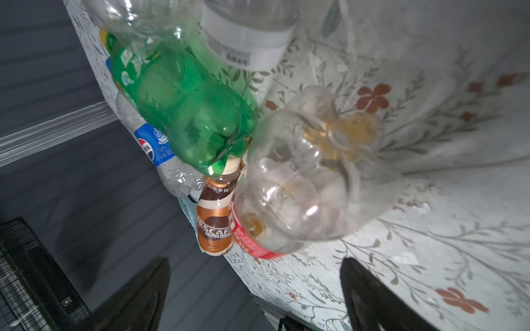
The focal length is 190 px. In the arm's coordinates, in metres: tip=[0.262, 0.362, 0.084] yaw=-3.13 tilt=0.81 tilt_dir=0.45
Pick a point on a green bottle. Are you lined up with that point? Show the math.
Green bottle: at (207, 121)
Spot straight below the gripper: (324, 181)
Error right in the image ≈ -0.062 m
Error up in the image ≈ 0.041 m
Image right, in the arm's axes = (cos(yaw), sin(yaw)) = (cos(-3.13), sin(-3.13)) = (-1.000, -0.012)
Image up, in the arm's axes = (-sin(yaw), cos(yaw)) = (0.012, -1.000)
Move = error right * image right + error up * image up = -0.062 * (-1.000, -0.012) + 0.041 * (0.012, -1.000) = (0.062, -0.040) m
Goal = tip + move = (0.262, 0.362) + (0.062, -0.040) = (0.324, 0.322) m
Length of the move = sqrt(0.062^2 + (-0.040)^2) = 0.074 m
Lined up (within 0.02 m)? 0.074 >= 0.02, so no
